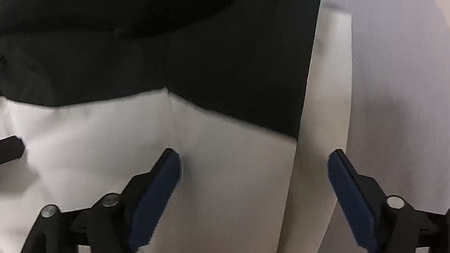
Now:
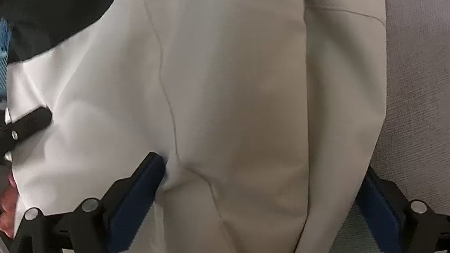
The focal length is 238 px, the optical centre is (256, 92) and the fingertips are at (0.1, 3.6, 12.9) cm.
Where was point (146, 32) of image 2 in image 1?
[168, 141]
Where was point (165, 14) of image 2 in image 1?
[187, 132]
